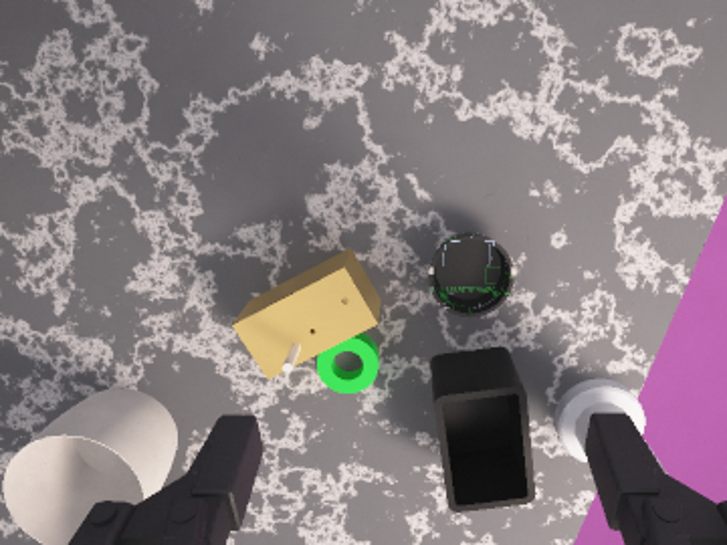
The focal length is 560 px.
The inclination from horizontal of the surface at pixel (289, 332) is 1°.
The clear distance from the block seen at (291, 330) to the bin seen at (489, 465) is 82mm.
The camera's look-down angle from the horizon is 72°.
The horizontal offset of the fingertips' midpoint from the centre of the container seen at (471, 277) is 105mm.
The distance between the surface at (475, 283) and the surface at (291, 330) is 181mm.
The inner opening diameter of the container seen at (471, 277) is 72mm.
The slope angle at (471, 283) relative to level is 0°.
